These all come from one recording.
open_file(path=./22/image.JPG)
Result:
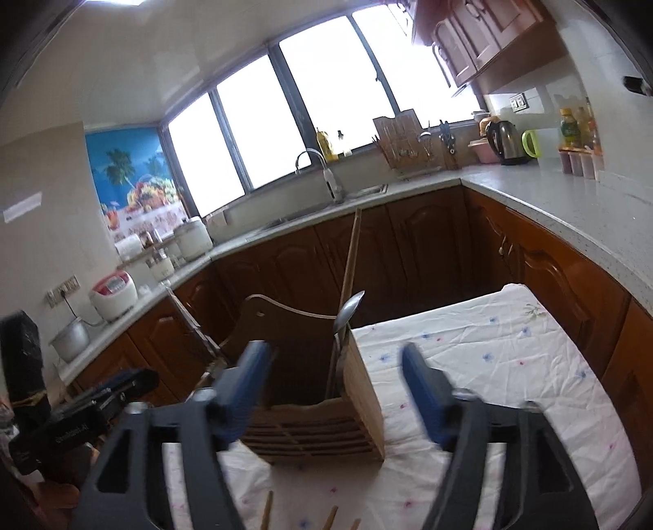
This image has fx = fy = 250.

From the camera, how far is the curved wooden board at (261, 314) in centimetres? Maybe 20.1 centimetres.
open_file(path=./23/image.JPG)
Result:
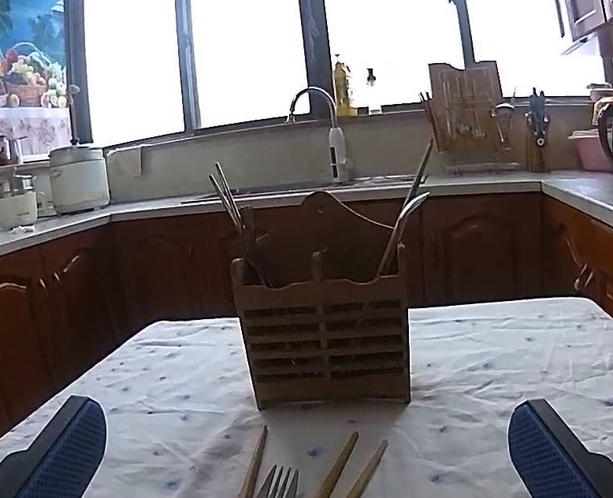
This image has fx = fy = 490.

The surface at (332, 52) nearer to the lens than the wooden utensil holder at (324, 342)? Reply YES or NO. NO.
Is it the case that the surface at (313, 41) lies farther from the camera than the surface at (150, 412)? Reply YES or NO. YES.
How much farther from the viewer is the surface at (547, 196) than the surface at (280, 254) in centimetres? The surface at (547, 196) is 65.5 centimetres farther back.
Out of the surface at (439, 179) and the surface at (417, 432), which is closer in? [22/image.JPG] That would be the surface at (417, 432).
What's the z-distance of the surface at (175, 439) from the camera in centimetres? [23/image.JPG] About 35.2 centimetres.
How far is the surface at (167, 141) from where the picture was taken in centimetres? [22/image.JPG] I'd say 161.9 centimetres.
